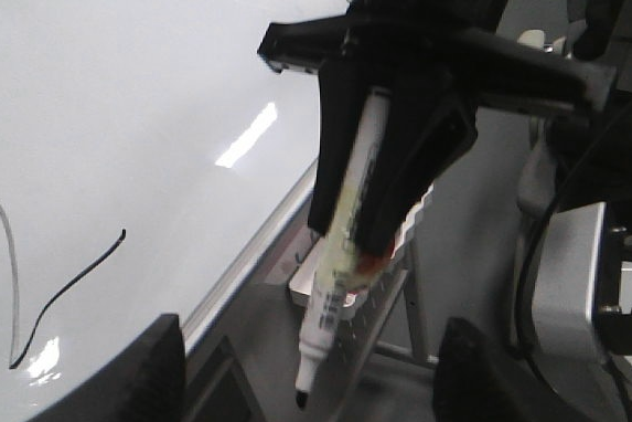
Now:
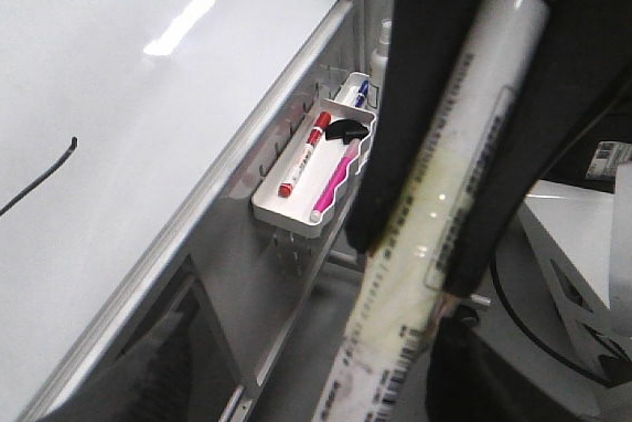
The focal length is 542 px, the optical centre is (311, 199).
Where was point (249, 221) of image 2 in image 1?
[287, 306]
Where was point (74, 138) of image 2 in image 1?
[123, 230]
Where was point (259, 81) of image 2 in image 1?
[287, 176]
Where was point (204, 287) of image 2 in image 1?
[242, 368]
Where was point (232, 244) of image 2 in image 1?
[270, 328]
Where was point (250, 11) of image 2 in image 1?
[279, 118]
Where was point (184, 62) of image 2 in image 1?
[219, 163]
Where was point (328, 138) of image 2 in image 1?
hidden
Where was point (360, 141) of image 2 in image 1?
hidden
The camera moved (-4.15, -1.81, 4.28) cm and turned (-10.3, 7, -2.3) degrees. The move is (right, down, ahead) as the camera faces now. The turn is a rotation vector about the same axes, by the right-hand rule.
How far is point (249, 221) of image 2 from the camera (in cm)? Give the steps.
Same point in image 1: (287, 306)
Lens distortion: small
Corrected for the turn = (287, 306) rotated by (10.3, -7, 2.3) degrees = (219, 205)
Disparity in x = 219 − 249 = -30 px
Pixels from centre = 219 − 311 = -92 px
Depth = (focal length × move right − pixels from centre × move ahead) ÷ disparity = (542 × (-4.15) − (-92) × 4.28) ÷ (-30) = (-2249.3 − (-393.76)) ÷ (-30) = -1855.54 ÷ (-30) = 61.9 cm
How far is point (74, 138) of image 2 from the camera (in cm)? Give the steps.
Same point in image 1: (123, 230)
Lens distortion: small
Corrected for the turn = (123, 230) rotated by (10.3, -7, 2.3) degrees = (44, 122)
Disparity in x = 44 − 74 = -30 px
Pixels from centre = 44 − 311 = -267 px
Depth = (focal length × move right − pixels from centre × move ahead) ÷ disparity = (542 × (-4.15) − (-267) × 4.28) ÷ (-30) = (-2249.3 − (-1142.76)) ÷ (-30) = -1106.54 ÷ (-30) = 36.9 cm
